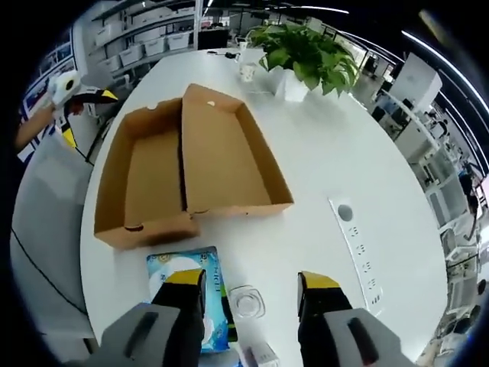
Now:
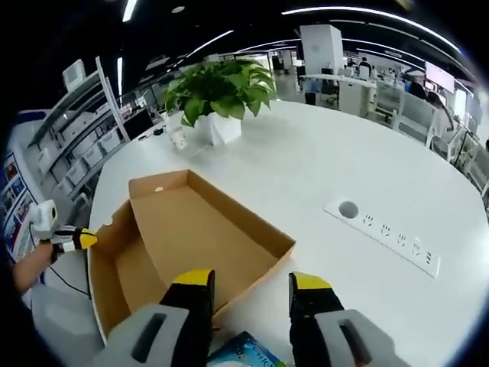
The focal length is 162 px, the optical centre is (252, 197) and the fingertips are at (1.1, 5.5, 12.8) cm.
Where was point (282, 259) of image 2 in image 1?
[275, 207]
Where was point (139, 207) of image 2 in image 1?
[188, 108]
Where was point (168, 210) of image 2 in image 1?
[211, 123]
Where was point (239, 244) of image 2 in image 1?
[252, 178]
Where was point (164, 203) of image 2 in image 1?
[210, 116]
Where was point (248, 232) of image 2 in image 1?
[262, 174]
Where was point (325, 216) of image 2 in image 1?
[325, 204]
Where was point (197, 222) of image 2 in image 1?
[229, 145]
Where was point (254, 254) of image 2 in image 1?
[258, 192]
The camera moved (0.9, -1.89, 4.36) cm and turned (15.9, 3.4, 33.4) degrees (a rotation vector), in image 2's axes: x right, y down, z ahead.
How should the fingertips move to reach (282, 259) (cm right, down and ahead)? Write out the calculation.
Same point in image 1: (275, 207)
Lens distortion: too large to triangulate
Depth by eye ≈ 18.4 cm
Right of the camera ≈ 3.7 cm
Down from the camera ≈ 7.6 cm
Offset = (right, down, depth) − fingertips = (3.7, 7.6, 18.4) − (1.1, 5.5, 12.8) = (2.6, 2.1, 5.6) cm
Between the fingers? no
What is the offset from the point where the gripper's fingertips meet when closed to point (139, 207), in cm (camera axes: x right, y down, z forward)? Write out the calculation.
Same point in image 1: (188, 108)
Lens distortion: too large to triangulate
Depth by eye ≈ 25.2 cm
Right of the camera ≈ -21.5 cm
Down from the camera ≈ 1.9 cm
Offset = (right, down, depth) − fingertips = (-21.5, 1.9, 25.2) − (1.1, 5.5, 12.8) = (-22.6, -3.6, 12.4) cm
Between the fingers? no
